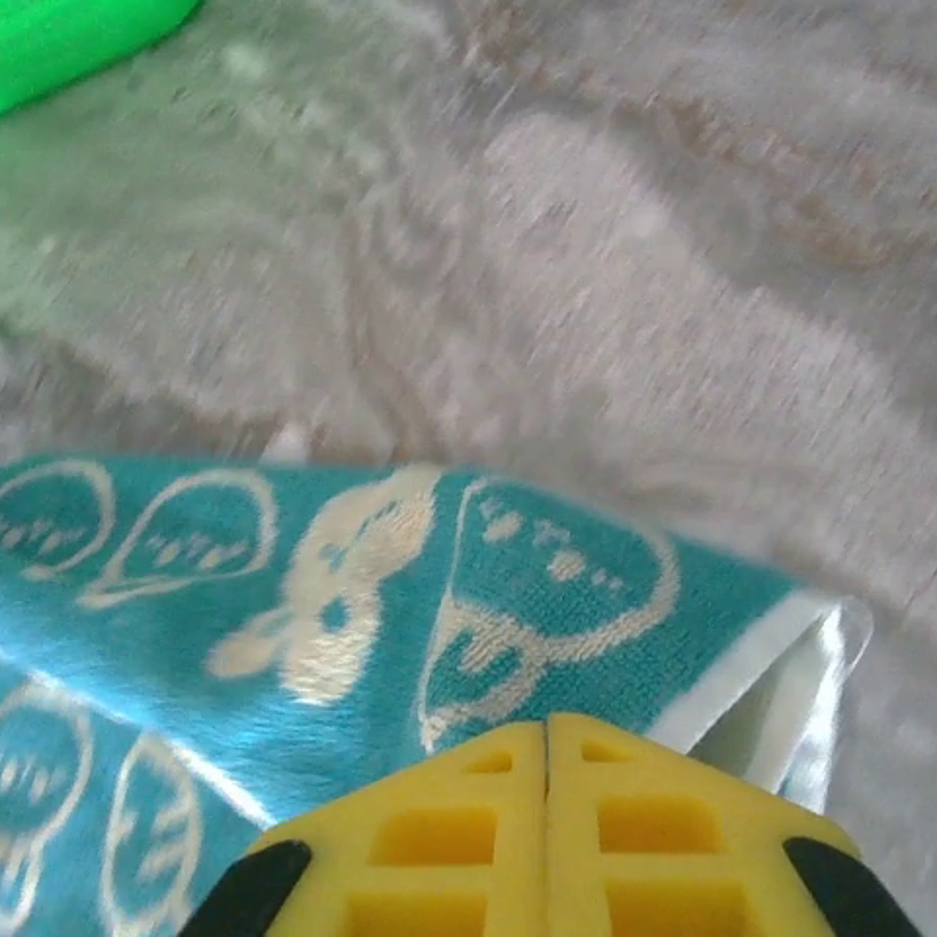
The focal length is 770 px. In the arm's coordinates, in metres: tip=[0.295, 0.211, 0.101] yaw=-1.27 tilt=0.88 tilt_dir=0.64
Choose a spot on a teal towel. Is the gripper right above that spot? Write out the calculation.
Teal towel: at (303, 567)
Going straight down, the gripper lands at: (693, 759)
Offset right in the image ≈ -0.079 m
Offset up in the image ≈ 0.043 m
Image right, in the arm's axes = (cos(yaw), sin(yaw)) = (cos(-1.27), sin(-1.27)) = (0.296, -0.955)
Image up, in the arm's axes = (-sin(yaw), cos(yaw)) = (0.955, 0.296)
Move = offset right × image right + offset up × image up = -0.079 × (0.296, -0.955) + 0.043 × (0.955, 0.296) = (0.018, 0.088) m
New position = tip + move = (0.295, 0.211) + (0.018, 0.088) = (0.313, 0.299) m
Length of the move = √(0.018² + 0.088²) = 0.090 m
Lined up (within 0.02 m)? 0.090 ≥ 0.02, so no
